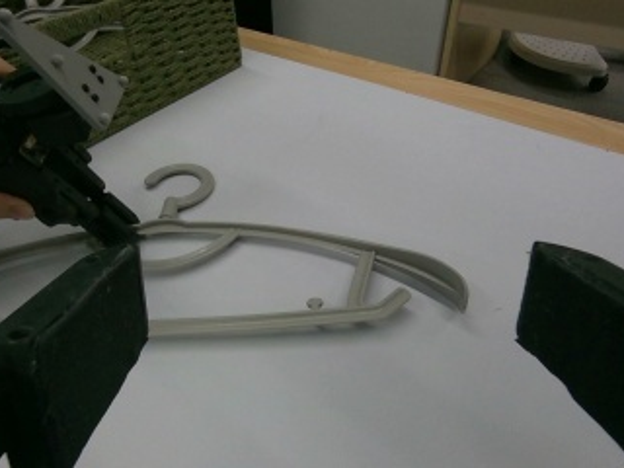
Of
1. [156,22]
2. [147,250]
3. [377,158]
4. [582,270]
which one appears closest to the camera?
[582,270]

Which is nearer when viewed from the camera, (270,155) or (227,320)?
(227,320)

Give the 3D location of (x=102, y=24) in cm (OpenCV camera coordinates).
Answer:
(-19.7, -19.7, 38.7)

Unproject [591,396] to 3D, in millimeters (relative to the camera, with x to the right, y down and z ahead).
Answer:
(51, 30, 79)

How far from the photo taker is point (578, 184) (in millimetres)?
354

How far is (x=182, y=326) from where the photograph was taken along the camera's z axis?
0.269m

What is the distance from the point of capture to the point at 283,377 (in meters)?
0.244

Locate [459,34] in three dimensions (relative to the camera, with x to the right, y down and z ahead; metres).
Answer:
(0.490, -0.669, 1.433)

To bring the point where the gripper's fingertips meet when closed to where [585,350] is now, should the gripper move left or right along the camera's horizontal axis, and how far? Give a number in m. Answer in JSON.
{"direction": "right", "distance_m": 0.046}

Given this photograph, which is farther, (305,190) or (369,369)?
(305,190)

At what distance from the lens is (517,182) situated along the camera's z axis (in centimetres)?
35.9

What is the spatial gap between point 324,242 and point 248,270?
0.191 ft

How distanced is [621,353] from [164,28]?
0.484 m

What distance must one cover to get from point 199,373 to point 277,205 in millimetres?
152

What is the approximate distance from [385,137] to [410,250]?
6.10 inches

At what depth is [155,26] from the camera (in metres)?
0.430

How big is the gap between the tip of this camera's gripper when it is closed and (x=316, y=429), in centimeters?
14.7

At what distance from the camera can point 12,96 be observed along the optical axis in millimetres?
218

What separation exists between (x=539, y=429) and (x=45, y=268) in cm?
33.8

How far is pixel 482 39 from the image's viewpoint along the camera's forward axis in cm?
164.4

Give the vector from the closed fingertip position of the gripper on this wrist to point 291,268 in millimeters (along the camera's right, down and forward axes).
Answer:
(-19, 18, 190)

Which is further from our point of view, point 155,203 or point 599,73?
point 599,73

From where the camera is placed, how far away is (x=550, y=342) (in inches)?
3.46

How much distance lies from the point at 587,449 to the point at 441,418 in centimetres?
6.9

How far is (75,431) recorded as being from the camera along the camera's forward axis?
0.215ft

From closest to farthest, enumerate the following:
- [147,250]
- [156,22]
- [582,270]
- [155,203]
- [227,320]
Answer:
[582,270], [227,320], [147,250], [155,203], [156,22]

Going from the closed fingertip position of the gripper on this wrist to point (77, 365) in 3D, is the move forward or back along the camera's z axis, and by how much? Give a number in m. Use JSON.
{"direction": "back", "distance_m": 0.046}
